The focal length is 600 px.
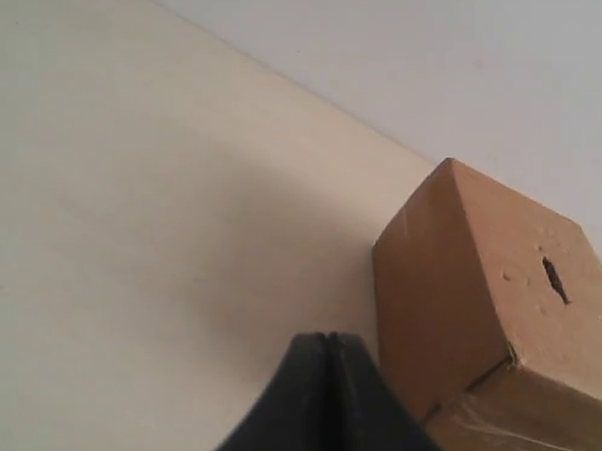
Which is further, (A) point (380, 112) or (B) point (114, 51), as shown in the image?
(A) point (380, 112)

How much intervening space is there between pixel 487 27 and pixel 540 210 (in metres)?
0.241

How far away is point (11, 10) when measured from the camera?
1.593 feet

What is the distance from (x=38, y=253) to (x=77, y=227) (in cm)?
3.2

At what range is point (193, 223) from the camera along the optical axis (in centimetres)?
40.5

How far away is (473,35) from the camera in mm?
606

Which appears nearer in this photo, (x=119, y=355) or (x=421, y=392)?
(x=119, y=355)

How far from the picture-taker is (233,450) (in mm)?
76

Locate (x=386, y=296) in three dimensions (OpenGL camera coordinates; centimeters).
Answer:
(6.2, -5.1, -43.0)

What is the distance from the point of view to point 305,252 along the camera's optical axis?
444 mm

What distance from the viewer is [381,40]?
62.4 cm

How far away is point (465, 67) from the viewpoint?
2.055 ft

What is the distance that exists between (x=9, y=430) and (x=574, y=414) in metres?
0.264

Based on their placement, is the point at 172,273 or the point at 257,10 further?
the point at 257,10

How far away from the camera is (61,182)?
373 millimetres

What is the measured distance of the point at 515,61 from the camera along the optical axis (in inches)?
24.19

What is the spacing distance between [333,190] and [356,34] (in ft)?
0.643

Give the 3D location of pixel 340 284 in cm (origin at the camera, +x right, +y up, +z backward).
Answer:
(2.9, -4.3, -43.7)

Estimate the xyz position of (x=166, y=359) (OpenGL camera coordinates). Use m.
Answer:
(-0.070, -0.070, -0.317)

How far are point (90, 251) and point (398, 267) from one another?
0.685 ft

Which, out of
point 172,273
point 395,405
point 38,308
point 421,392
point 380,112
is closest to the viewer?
point 395,405

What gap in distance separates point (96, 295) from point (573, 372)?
0.825ft

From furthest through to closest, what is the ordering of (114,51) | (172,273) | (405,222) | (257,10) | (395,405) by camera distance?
(257,10), (114,51), (405,222), (172,273), (395,405)
